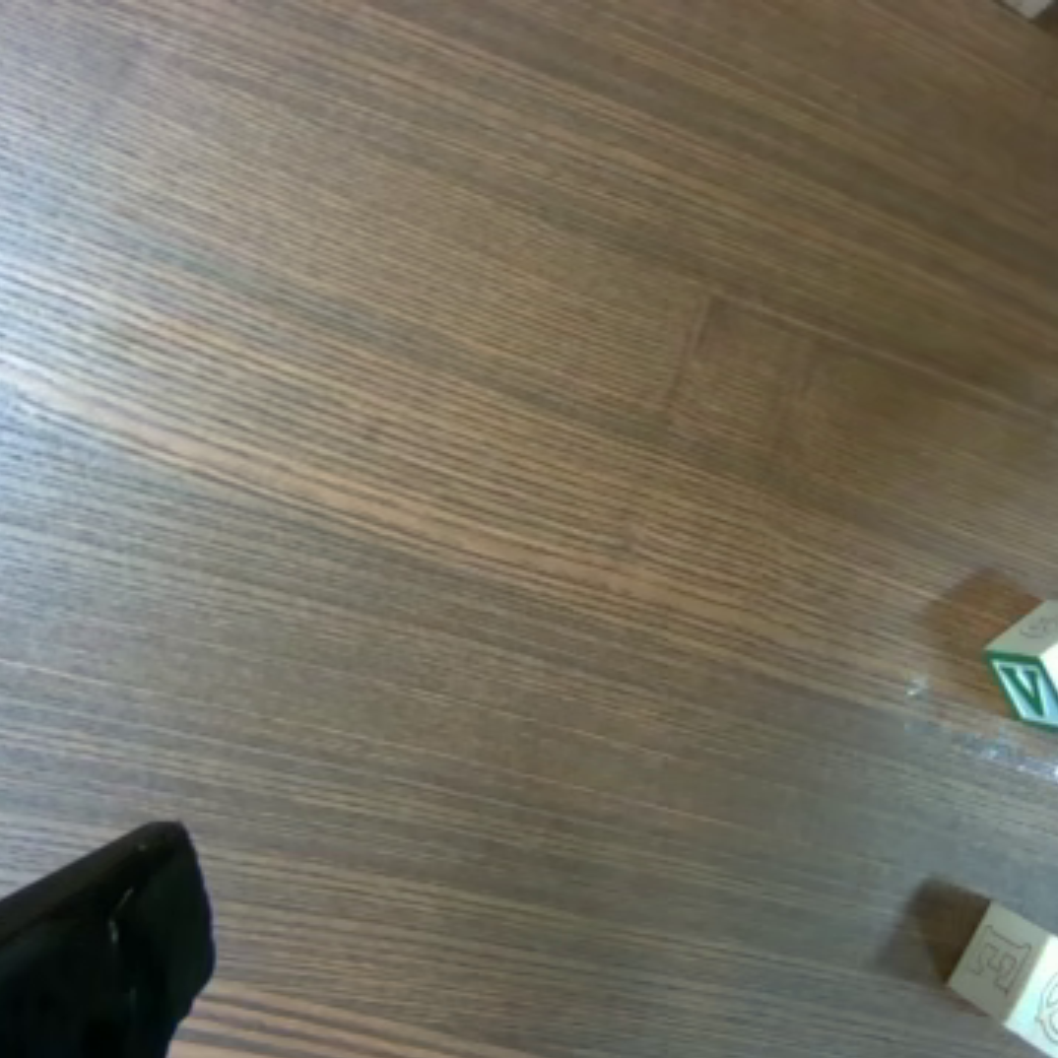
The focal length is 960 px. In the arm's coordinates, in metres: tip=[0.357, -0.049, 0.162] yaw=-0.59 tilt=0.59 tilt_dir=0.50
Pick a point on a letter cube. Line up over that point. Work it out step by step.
Letter cube: pixel (1026, 976)
Spot straight below the gripper: (471, 695)
Gap right in the image ≈ 0.158 m
Gap up in the image ≈ -0.083 m
Image right, in the arm's axes = (cos(yaw), sin(yaw)) = (cos(-0.59), sin(-0.59)) = (0.831, -0.556)
Image up, in the arm's axes = (-sin(yaw), cos(yaw)) = (0.556, 0.831)
Move = gap right · image right + gap up · image up = 0.158 · (0.831, -0.556) + (-0.083) · (0.556, 0.831) = (0.085, -0.157) m
Goal = tip + move = (0.357, -0.049) + (0.085, -0.157) = (0.442, -0.206) m
Distance to move = √(0.085² + (-0.157)²) = 0.179 m
Already lined up (within 0.02 m)? 0.179 ≥ 0.02, so no
